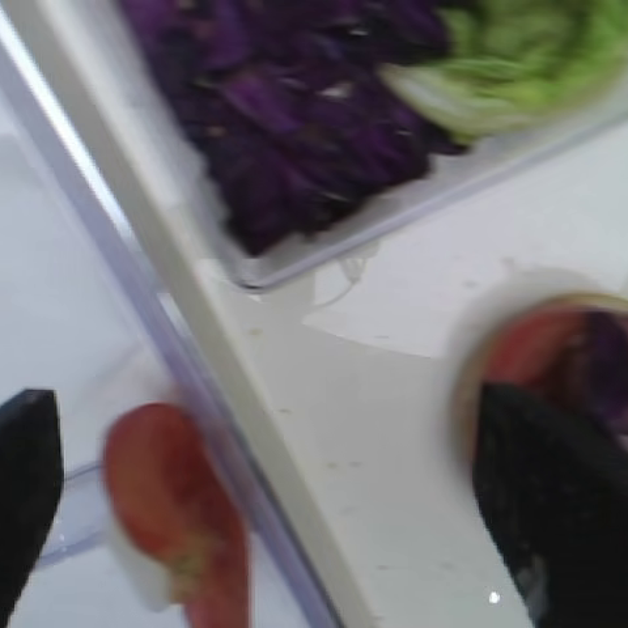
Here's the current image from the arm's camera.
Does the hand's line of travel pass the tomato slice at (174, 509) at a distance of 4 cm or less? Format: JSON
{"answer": false}
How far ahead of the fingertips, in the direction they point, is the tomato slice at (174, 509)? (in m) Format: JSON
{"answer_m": 0.073}
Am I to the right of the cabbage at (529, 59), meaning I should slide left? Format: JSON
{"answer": false}
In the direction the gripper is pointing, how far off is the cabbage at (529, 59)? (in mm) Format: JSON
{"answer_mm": 115}
